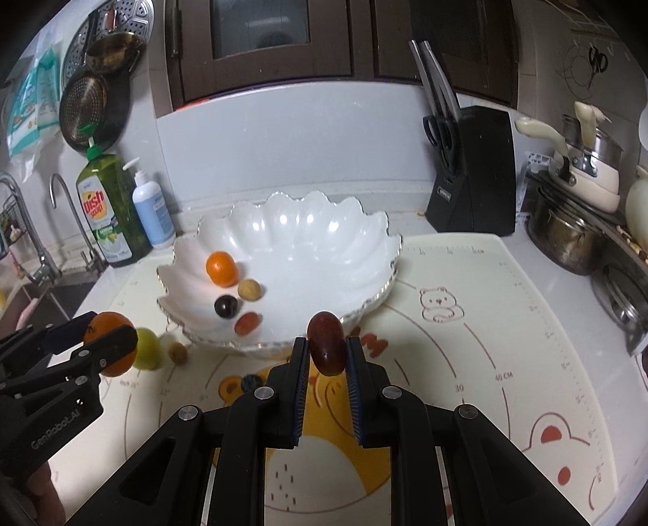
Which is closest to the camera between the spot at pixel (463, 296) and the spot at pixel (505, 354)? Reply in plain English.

The spot at pixel (505, 354) sits closer.

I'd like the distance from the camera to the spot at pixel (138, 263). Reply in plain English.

That's 39.7 cm.

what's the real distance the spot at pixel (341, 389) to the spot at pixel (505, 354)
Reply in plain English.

It comes to 18.4 cm.

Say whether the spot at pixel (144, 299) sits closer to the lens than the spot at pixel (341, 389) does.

Nope.

